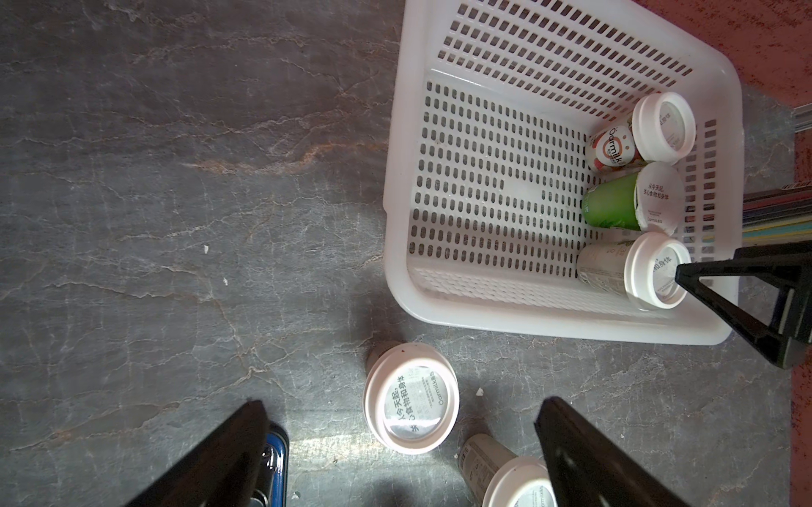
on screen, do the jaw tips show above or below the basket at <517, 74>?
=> below
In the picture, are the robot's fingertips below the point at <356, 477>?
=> no
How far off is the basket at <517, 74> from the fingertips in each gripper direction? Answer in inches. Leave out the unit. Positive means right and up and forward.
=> 4.7, 4.3, 11.2
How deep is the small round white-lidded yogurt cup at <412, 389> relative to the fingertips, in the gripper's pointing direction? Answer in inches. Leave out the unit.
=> 3.3
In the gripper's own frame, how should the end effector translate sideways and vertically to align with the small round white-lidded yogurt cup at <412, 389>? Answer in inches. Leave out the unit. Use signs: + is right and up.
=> 0.3, -3.7
